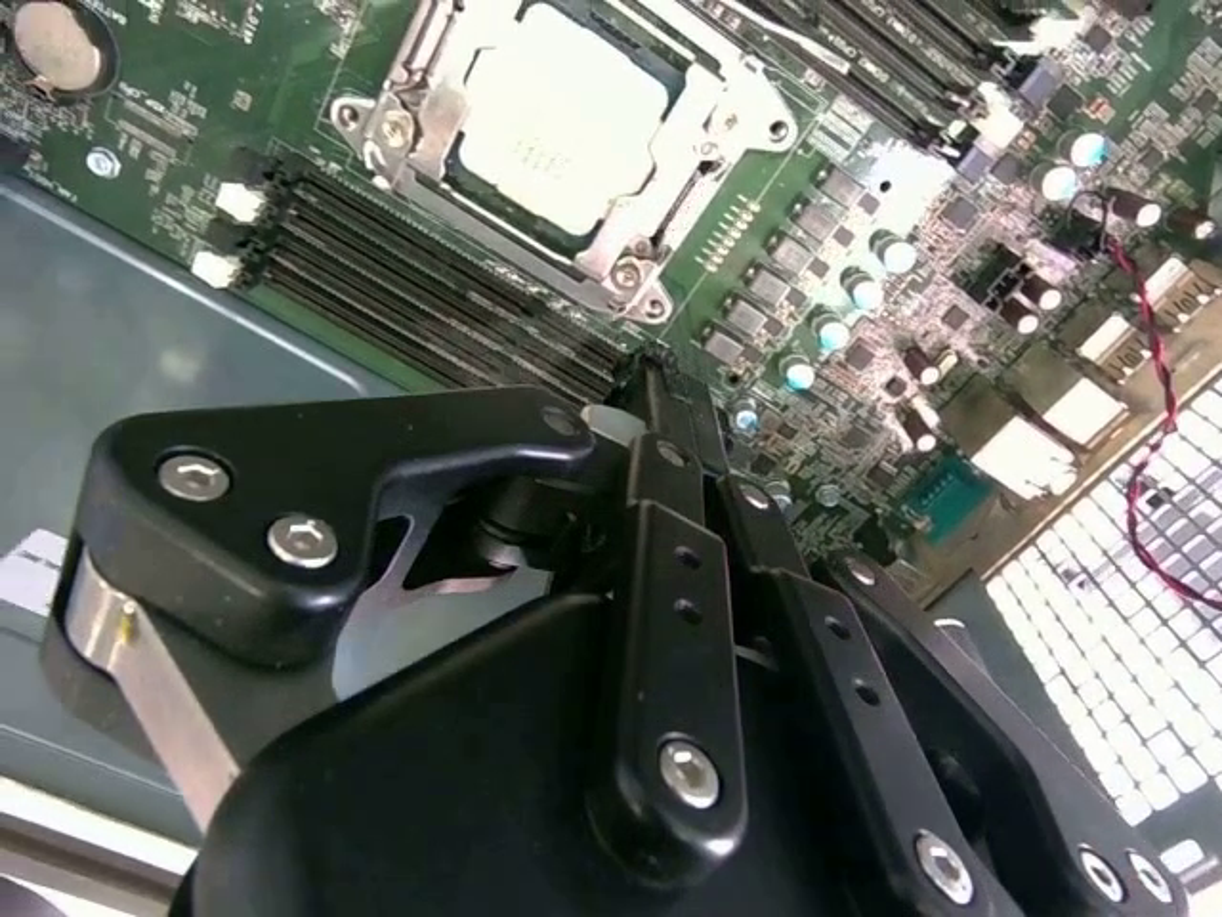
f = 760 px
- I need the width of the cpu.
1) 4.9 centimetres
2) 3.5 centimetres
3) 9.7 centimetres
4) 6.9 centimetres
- 1
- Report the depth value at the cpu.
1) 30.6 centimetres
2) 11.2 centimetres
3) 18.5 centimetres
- 3
